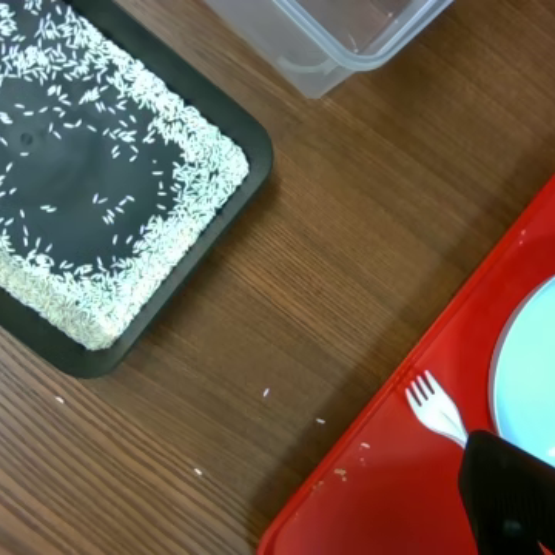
left or right from the fingertips to the red tray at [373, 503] - Right
vertical aim offset for the red tray, gripper frame - 22.9 cm down
the fork forward distance from tips along the gripper's pointing direction - 20.5 cm
